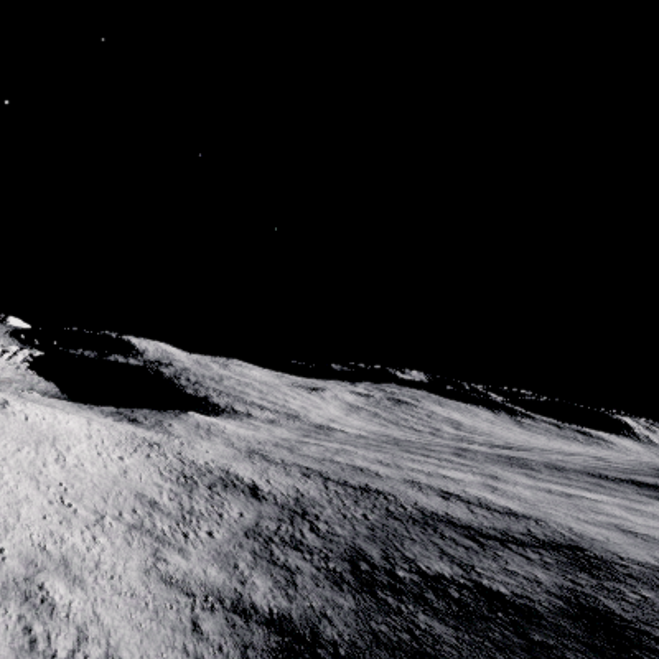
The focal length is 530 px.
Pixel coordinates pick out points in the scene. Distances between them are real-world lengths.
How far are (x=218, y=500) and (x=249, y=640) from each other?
87.7 ft

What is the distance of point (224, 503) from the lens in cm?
6411

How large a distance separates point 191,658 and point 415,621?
21.0 meters

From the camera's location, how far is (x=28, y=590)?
34.7m

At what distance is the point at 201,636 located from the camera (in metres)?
37.8

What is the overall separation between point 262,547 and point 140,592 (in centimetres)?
1680

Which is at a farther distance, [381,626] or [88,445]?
[88,445]

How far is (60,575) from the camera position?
37.7m

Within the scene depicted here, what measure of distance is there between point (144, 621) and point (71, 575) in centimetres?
716

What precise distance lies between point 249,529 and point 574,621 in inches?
1303

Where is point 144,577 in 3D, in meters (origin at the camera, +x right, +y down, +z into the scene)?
(-16.18, 21.83, 42.26)

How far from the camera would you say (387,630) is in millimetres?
44508

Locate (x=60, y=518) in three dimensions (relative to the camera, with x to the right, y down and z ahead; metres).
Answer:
(-25.57, 18.15, 45.51)

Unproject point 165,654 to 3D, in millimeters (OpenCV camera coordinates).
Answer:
(-11823, 23605, 34650)

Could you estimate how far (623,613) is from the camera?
173ft

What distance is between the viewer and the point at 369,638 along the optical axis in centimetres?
4290

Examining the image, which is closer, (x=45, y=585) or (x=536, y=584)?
(x=45, y=585)

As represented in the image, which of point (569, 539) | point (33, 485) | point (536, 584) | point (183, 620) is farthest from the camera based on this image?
point (569, 539)

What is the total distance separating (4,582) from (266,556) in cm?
2591

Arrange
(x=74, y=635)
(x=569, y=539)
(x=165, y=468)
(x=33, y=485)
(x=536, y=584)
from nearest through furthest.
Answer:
1. (x=74, y=635)
2. (x=33, y=485)
3. (x=536, y=584)
4. (x=165, y=468)
5. (x=569, y=539)

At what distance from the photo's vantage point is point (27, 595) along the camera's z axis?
3415 centimetres

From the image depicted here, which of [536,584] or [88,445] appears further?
[88,445]

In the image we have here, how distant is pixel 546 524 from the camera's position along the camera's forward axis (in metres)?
82.3
